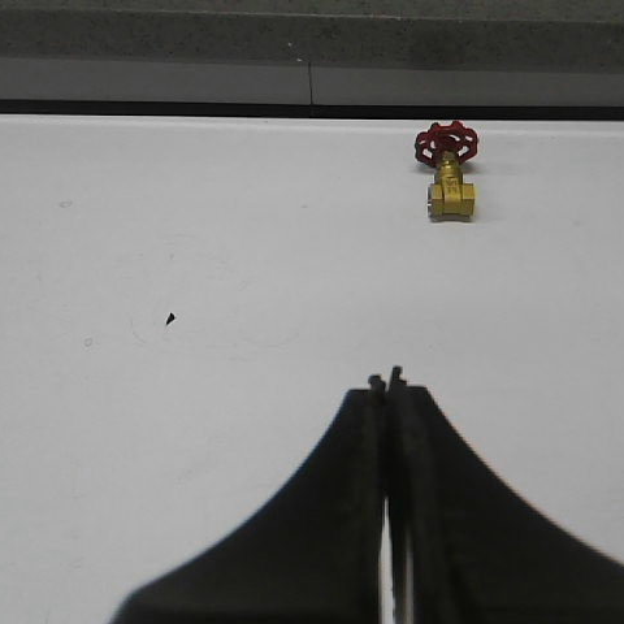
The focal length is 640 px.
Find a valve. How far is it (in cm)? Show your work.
Pixel: (443, 148)
Endpoints: (446, 125), (446, 219)
Apparent size = 219 - 125 = 94 px
True size ~ 7.2 cm
Depth = focal length * true size / apparent size = 640 * 7.2 / 94 = 49.0 cm
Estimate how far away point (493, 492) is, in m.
0.08
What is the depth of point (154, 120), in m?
0.56
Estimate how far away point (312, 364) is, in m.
0.40
